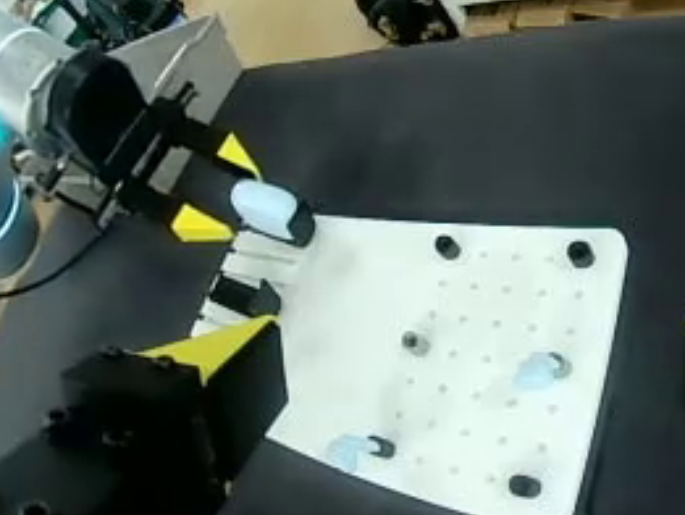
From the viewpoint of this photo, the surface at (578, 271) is 26.8 centimeters away.
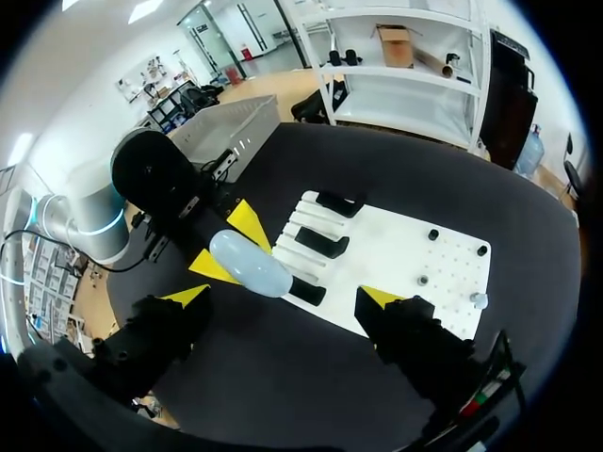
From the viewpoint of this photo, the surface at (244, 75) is 332.8 centimeters away.
